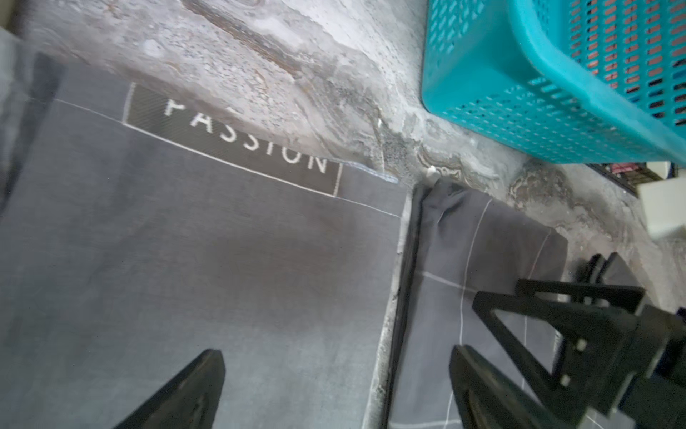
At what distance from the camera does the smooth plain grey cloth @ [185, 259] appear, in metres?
About 0.132 metres
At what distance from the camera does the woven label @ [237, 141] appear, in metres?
About 0.138 metres
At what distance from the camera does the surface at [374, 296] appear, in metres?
About 0.164 metres
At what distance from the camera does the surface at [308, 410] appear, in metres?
About 0.153 metres
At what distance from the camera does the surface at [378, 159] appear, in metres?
About 0.195 metres
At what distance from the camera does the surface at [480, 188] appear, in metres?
About 0.230 metres
